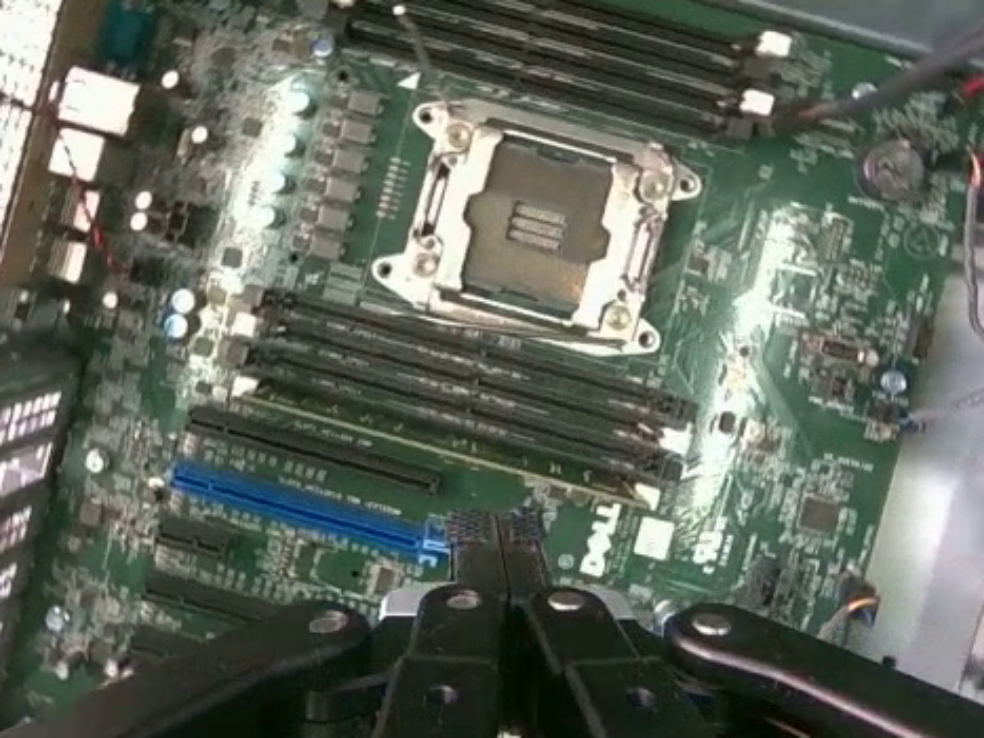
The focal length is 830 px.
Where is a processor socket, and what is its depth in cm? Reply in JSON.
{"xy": [529, 211], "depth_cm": 29.1}
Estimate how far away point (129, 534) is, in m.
0.30
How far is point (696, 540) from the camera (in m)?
0.29
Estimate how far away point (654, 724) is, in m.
0.07
